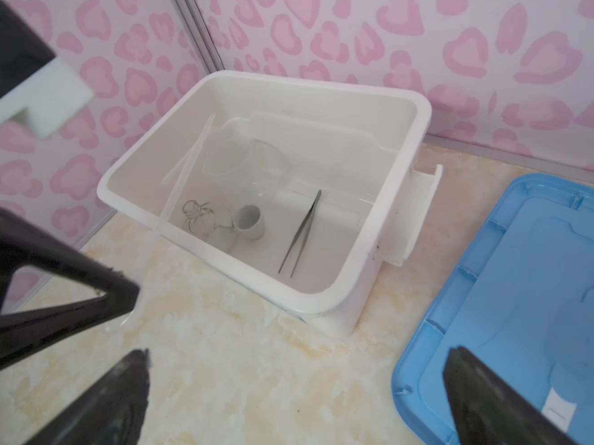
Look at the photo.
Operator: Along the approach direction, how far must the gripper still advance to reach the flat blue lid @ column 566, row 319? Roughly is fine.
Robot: About 15 cm.
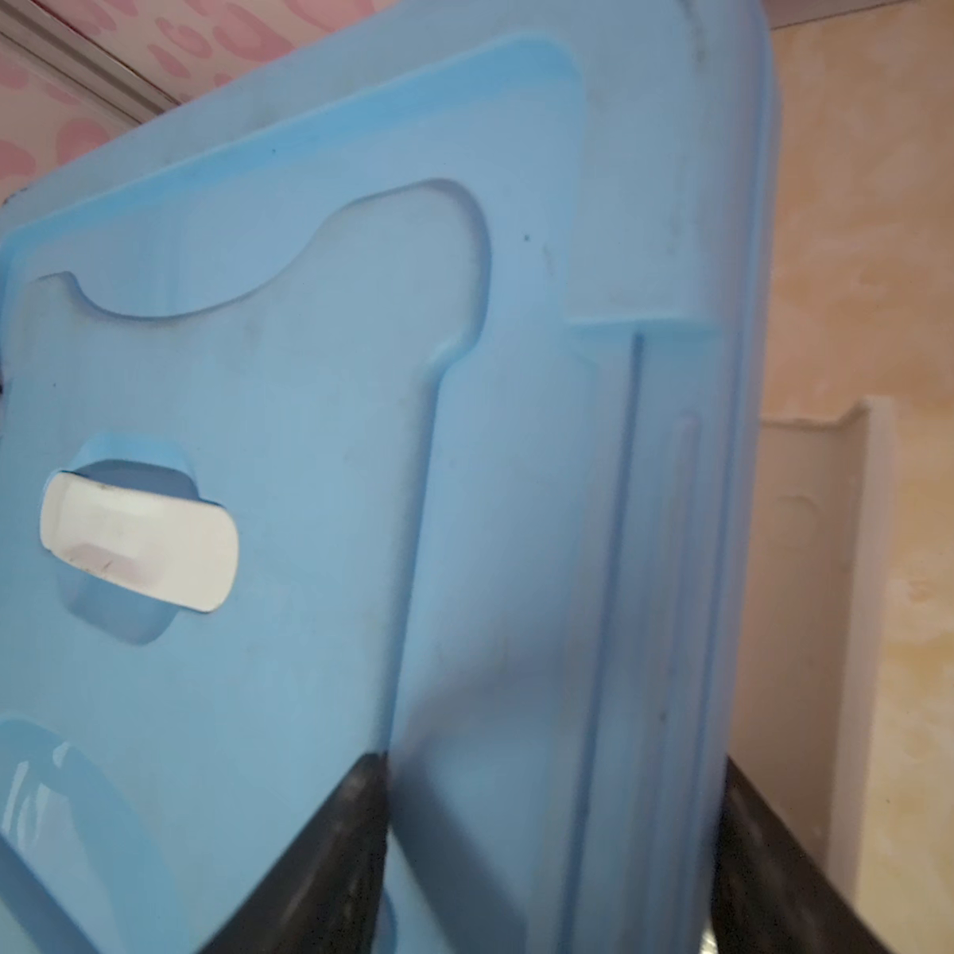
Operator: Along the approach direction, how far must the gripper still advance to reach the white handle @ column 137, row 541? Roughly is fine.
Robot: About 6 cm.
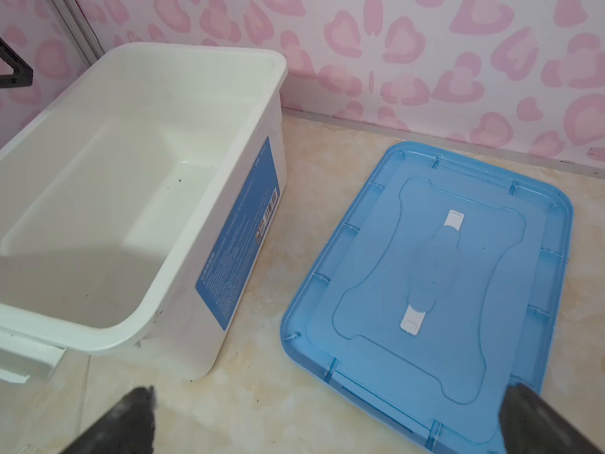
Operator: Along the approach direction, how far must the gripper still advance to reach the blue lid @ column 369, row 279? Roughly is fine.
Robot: About 26 cm.
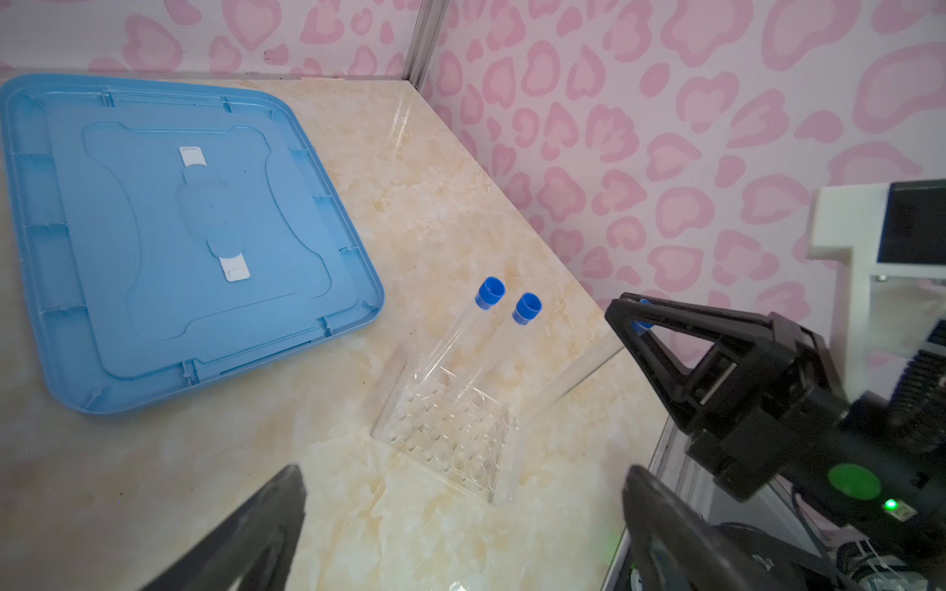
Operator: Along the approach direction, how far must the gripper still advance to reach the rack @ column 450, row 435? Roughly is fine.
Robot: About 17 cm.
